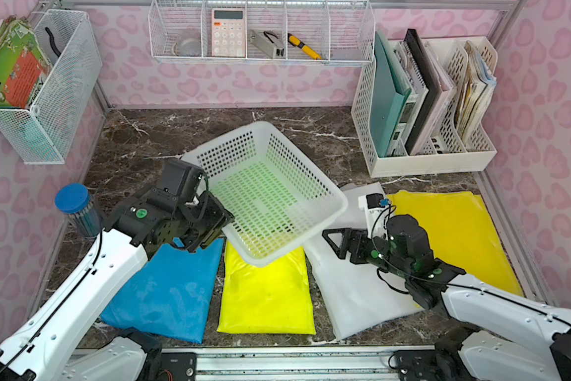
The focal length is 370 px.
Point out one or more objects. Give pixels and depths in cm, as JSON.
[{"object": "round metal tin", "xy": [189, 45], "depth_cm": 94.9}, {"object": "white pink calculator", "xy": [228, 29], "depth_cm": 96.7}, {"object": "yellow utility knife", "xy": [292, 39], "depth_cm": 101.1}, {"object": "green red booklet", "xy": [17, 63], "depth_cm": 74.5}, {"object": "teal folder", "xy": [390, 94], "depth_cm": 83.4}]
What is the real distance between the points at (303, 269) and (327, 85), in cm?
60.1
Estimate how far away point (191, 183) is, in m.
0.60
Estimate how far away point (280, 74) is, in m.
1.19
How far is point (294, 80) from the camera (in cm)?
120.4
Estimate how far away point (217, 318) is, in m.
0.81
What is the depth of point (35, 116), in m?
0.71
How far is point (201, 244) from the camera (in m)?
0.68
